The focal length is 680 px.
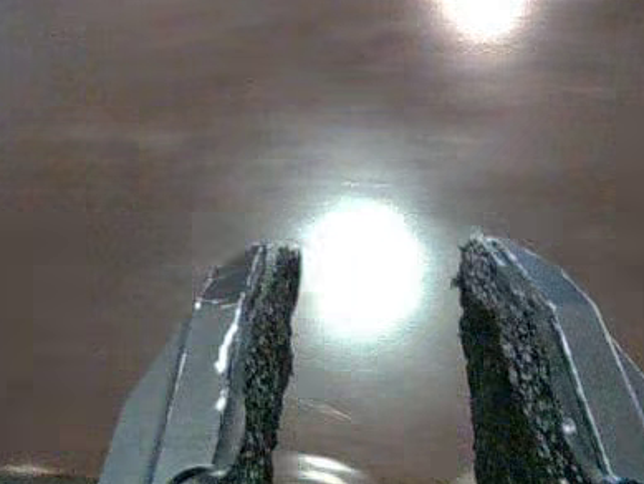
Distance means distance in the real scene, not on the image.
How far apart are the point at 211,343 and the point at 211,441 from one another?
0.57 inches

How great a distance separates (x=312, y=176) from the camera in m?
0.201

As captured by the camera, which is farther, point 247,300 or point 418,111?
point 418,111

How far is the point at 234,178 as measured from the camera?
20.3 centimetres

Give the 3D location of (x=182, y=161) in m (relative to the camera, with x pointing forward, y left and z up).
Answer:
(0.208, 0.043, 0.025)

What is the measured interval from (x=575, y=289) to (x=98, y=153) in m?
0.165

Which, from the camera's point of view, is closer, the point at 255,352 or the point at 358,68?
the point at 255,352

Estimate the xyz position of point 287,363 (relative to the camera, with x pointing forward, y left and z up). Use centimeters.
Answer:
(10.8, 0.6, -1.9)

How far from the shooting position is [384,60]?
8.87 inches

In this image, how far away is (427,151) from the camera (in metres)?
0.202

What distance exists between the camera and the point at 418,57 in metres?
0.224

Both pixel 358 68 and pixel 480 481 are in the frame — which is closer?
pixel 480 481

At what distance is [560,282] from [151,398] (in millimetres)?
55

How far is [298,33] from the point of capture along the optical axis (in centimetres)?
23.7

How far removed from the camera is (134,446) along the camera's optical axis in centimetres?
7.3

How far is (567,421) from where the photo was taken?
0.072 metres

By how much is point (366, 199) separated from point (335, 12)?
3.40 inches

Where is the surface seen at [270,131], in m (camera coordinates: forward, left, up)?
(0.212, 0.016, 0.035)

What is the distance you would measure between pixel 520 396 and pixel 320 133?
0.141 metres

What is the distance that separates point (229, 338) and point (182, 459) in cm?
1.8

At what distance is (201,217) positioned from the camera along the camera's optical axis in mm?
195
